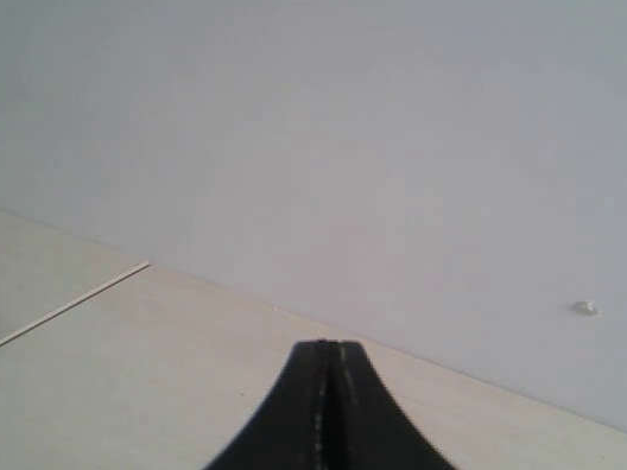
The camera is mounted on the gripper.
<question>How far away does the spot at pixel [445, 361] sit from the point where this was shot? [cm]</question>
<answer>Roughly 69.0 centimetres from the viewpoint.</answer>
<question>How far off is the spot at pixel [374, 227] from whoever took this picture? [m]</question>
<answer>About 0.658 metres from the camera.</answer>
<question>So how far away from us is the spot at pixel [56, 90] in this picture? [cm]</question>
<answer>Around 71.5 centimetres.</answer>
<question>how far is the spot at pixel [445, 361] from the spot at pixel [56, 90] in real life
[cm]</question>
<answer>Roughly 56.7 centimetres in a straight line.</answer>
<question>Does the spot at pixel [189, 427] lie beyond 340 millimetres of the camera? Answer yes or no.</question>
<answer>yes</answer>
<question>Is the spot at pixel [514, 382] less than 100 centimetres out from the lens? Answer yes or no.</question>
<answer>yes</answer>
